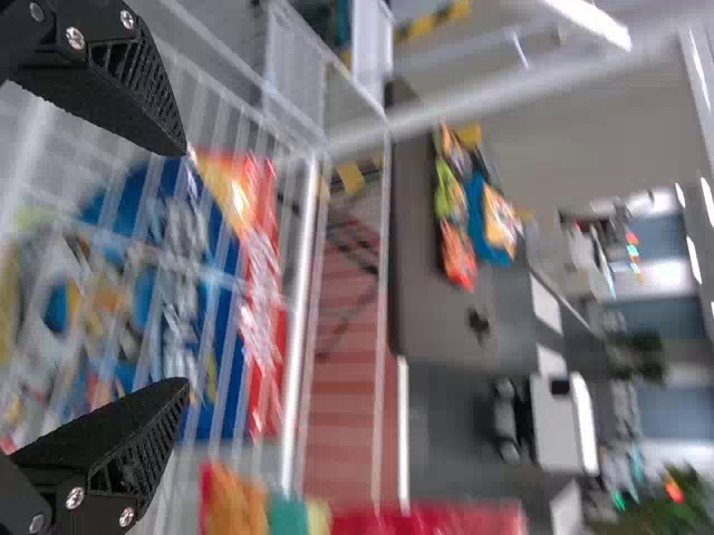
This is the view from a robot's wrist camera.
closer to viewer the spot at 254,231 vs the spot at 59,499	The spot at 59,499
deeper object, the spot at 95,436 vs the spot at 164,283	The spot at 164,283
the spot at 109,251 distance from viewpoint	0.406 m
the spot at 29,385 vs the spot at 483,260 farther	The spot at 483,260
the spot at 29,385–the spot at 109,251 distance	0.138 m
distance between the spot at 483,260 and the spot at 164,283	1.276 m
